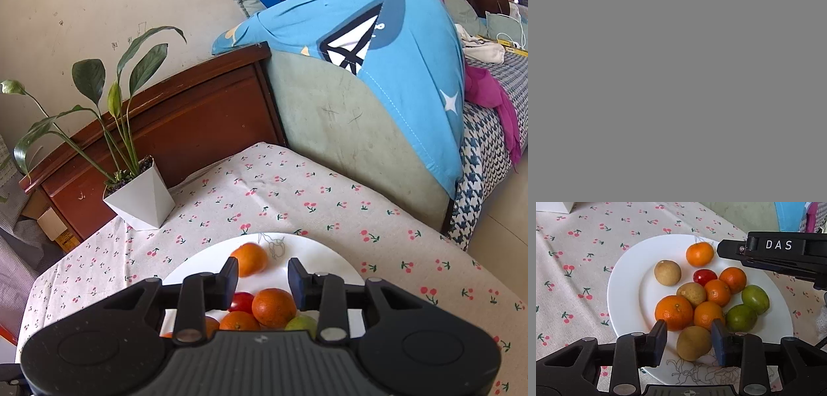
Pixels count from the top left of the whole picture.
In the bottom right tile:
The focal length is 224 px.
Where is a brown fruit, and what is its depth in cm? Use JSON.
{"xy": [694, 343], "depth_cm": 16.8}
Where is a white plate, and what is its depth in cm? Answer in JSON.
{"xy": [624, 291], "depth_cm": 19.8}
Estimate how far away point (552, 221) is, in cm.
24.9
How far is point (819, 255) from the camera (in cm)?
11.5
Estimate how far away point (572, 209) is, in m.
0.283
